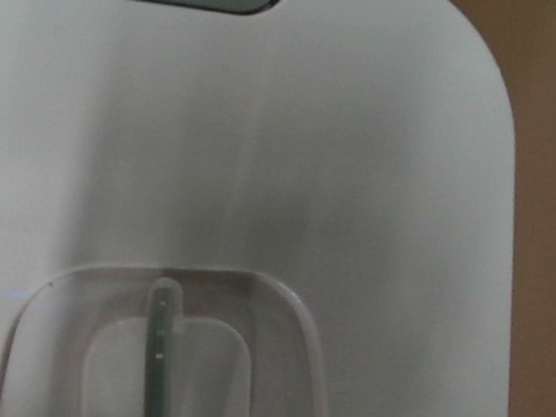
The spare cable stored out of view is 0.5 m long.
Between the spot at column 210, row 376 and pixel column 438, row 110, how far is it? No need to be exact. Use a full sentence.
Pixel column 438, row 110 and the spot at column 210, row 376 sit about 0.11 m from each other.
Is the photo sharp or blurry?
Blurry
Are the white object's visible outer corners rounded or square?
Rounded
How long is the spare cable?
The spare cable is 0.5 m long.
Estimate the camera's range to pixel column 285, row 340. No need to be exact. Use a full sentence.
The camera depth at pixel column 285, row 340 is 0.20 m.
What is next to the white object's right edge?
A plain brown surface is next to its right edge.
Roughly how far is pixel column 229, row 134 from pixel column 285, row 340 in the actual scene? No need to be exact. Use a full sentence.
The real-world distance between pixel column 229, row 134 and pixel column 285, row 340 is approximately 0.07 m.
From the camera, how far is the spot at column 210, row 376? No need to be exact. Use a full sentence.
In this image, the depth of the spot at column 210, row 376 is roughly 0.19 m.
